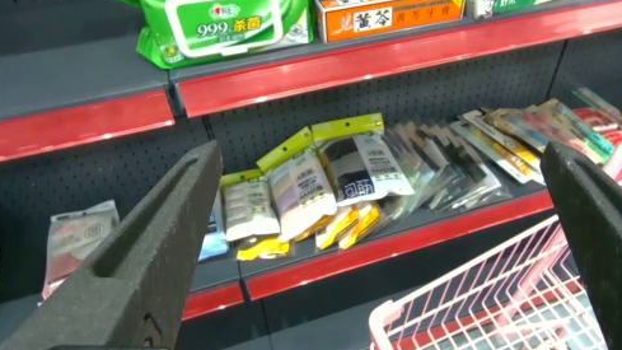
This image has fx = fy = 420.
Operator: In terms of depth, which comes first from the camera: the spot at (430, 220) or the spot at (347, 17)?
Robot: the spot at (347, 17)
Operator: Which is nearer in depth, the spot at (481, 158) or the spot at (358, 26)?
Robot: the spot at (358, 26)
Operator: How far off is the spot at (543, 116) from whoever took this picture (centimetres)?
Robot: 100.3 cm
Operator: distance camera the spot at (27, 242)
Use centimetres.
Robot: 86.8 cm
